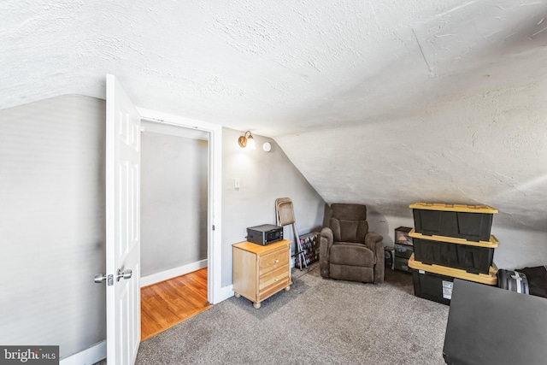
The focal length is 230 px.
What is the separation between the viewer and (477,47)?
1023 millimetres

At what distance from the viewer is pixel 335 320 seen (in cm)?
226

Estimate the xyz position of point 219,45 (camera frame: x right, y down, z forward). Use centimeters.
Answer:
(-24, -61, 101)

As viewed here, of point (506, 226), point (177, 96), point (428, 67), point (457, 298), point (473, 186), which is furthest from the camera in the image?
point (506, 226)

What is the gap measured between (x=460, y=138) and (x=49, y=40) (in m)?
2.72

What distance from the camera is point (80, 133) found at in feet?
5.44

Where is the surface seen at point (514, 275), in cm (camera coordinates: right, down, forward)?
(245, 95, 230)

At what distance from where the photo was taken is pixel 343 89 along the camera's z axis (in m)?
1.49

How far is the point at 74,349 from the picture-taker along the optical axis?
5.46 feet

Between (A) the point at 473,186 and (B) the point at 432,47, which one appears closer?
(B) the point at 432,47

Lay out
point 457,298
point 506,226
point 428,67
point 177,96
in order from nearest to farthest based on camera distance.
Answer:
point 457,298
point 428,67
point 177,96
point 506,226

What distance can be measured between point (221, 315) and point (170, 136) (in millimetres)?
2427

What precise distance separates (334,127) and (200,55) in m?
1.70

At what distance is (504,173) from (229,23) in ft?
8.83

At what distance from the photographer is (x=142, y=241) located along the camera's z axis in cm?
302

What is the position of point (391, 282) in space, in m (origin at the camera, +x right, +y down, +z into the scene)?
(1.63, 1.38, 3.12)

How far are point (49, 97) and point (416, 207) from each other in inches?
140

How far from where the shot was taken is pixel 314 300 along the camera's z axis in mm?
2629

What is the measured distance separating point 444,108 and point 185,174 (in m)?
3.18

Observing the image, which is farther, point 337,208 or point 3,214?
point 337,208

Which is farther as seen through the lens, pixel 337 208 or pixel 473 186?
pixel 337 208

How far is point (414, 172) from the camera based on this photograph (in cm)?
260

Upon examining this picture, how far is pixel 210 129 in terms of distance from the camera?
2471 mm
